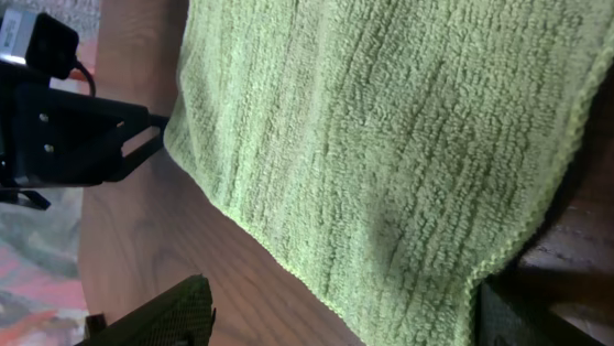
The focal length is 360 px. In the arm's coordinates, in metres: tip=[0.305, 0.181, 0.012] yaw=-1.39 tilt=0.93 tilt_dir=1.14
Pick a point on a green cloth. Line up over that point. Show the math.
Green cloth: at (375, 126)
Where the gripper would land: (390, 290)
Gap right in the image ≈ -0.007 m
Gap up in the image ≈ 0.051 m
Image right, in the arm's axes = (cos(yaw), sin(yaw)) = (cos(-1.39), sin(-1.39)) = (0.180, -0.984)
Image up, in the arm's axes = (-sin(yaw), cos(yaw)) = (0.984, 0.180)
Move = gap right × image right + gap up × image up = -0.007 × (0.180, -0.984) + 0.051 × (0.984, 0.180) = (0.049, 0.016) m
Goal = tip + move = (0.305, 0.181) + (0.049, 0.016) = (0.354, 0.197) m
Distance to move = √(0.049² + 0.016²) = 0.052 m
Lined up already (within 0.02 m)? 0.052 ≥ 0.02, so no
